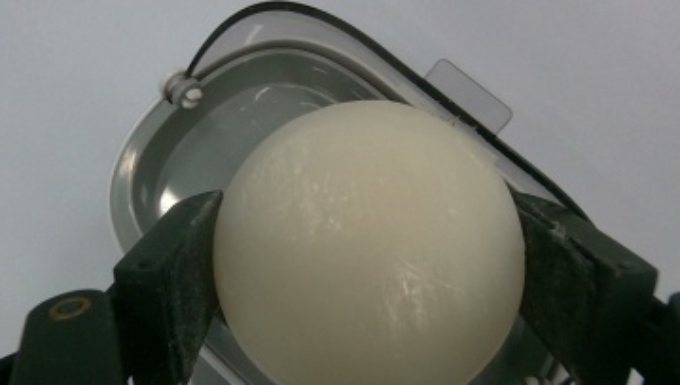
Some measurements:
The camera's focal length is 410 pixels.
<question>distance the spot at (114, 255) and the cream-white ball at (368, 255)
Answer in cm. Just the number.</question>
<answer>12.0</answer>
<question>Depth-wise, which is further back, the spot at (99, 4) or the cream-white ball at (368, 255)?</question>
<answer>spot at (99, 4)</answer>
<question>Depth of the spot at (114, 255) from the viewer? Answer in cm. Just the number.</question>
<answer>15.3</answer>
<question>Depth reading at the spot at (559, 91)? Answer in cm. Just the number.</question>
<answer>15.5</answer>
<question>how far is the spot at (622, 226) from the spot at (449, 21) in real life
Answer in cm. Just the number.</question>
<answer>9.8</answer>
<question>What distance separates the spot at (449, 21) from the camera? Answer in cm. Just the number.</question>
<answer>16.0</answer>
